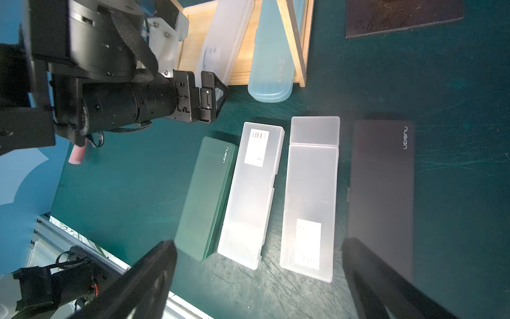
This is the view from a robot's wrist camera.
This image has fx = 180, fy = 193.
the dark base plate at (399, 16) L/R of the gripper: right
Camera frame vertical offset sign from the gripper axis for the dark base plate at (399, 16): up
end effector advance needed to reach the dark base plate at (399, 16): 0.269 m
